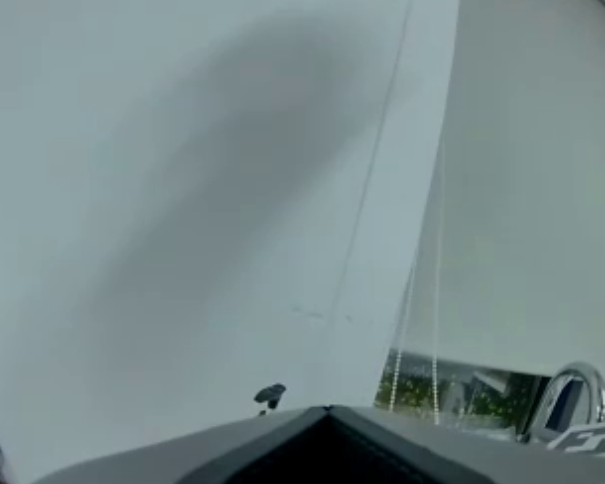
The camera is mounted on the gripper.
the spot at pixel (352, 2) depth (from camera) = 43 centimeters
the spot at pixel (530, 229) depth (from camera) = 60 centimeters
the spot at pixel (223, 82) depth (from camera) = 40 centimeters
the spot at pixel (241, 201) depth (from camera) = 39 centimeters
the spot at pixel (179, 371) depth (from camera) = 37 centimeters
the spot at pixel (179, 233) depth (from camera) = 38 centimeters
